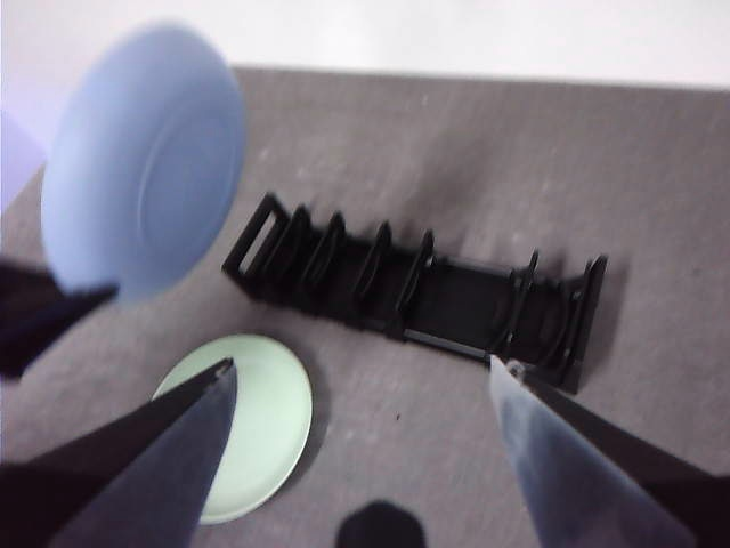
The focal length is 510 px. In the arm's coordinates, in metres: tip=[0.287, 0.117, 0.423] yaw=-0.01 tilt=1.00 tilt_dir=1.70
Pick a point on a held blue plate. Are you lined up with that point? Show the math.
Held blue plate: pixel (143, 178)
Where the gripper would land if lowered straight down: below the image
Offset right in the image ≈ -0.170 m
Offset up in the image ≈ 0.185 m
Image right, in the arm's axes = (cos(yaw), sin(yaw)) = (cos(-0.01), sin(-0.01)) = (1.000, -0.010)
Image up, in the arm's axes = (-sin(yaw), cos(yaw)) = (0.010, 1.000)
Move = offset right × image right + offset up × image up = -0.170 × (1.000, -0.010) + 0.185 × (0.010, 1.000) = (-0.168, 0.187) m
Target = tip + move = (0.287, 0.117) + (-0.168, 0.187) = (0.119, 0.304) m
Length of the move = √((-0.168)² + 0.187²) = 0.251 m
Lined up (within 0.02 m)? 0.251 ≥ 0.02, so no
